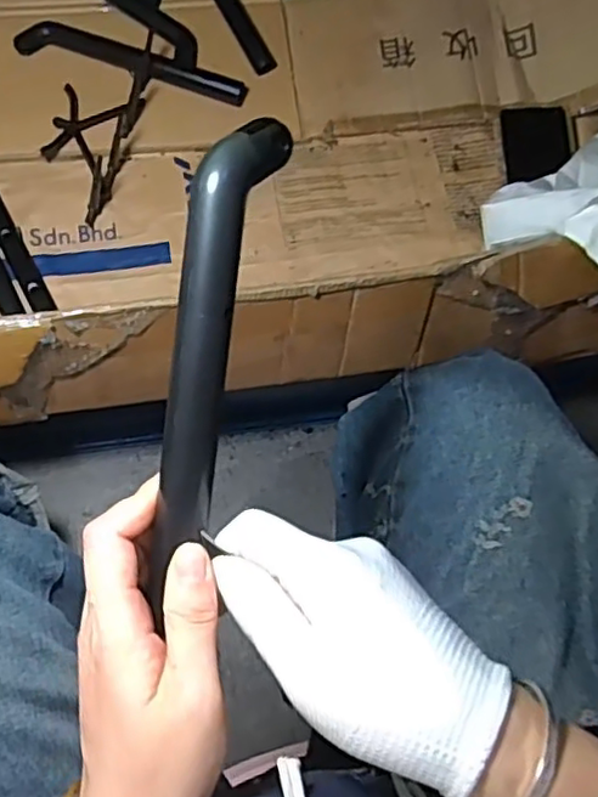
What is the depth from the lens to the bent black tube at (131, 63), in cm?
78.0
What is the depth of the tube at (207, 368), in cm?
31.1
